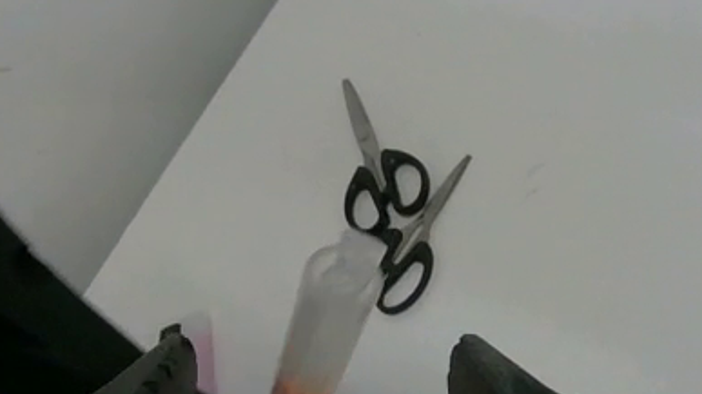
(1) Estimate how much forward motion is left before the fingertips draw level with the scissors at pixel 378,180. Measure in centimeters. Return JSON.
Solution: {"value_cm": 28.2}
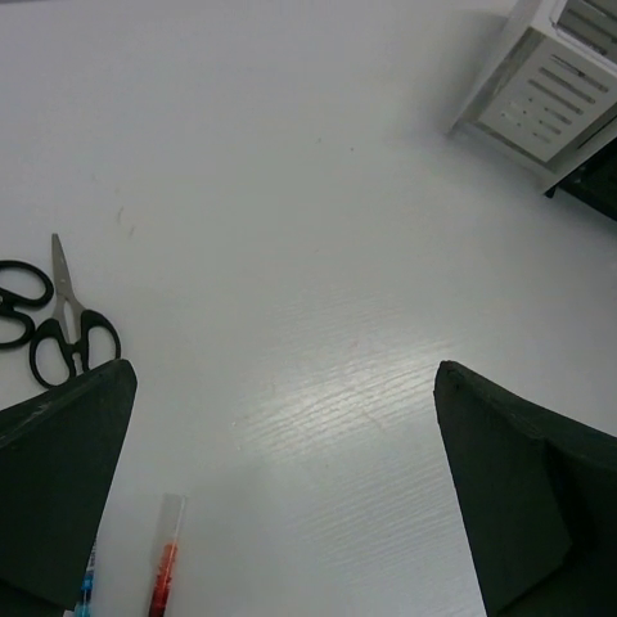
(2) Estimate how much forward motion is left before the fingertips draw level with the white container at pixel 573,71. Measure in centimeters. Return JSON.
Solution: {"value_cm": 28.6}
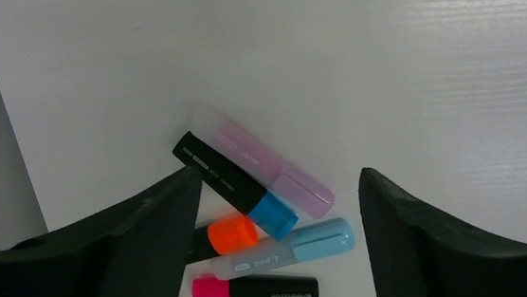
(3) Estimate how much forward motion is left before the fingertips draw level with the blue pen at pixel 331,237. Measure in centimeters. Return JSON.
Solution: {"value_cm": 3.1}
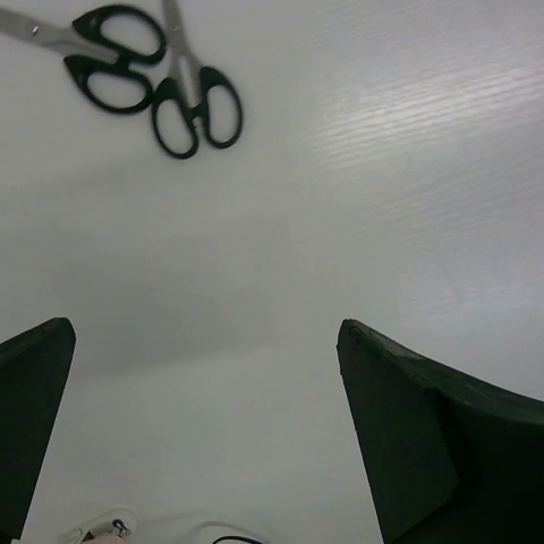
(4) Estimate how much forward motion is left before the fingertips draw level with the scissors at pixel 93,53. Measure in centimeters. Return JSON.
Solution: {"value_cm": 20.4}
